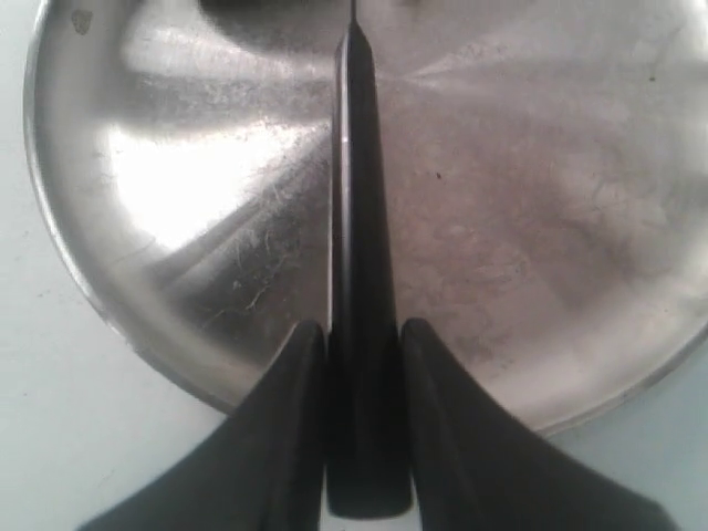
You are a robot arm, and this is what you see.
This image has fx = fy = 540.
How far does the surface at (539, 469) lie from the point of view of this shot?
Answer:
Approx. 2.6 inches.
At which pixel can you see a plate, and how far away, in inches? If something is missing from the image, reply 'NOT_FOUND'.
Answer:
(200, 166), 7.7 inches
Find the depth of the surface at (107, 191).
Answer:
Approx. 7.5 inches.
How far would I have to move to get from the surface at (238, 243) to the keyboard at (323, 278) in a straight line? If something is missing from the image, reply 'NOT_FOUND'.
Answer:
NOT_FOUND
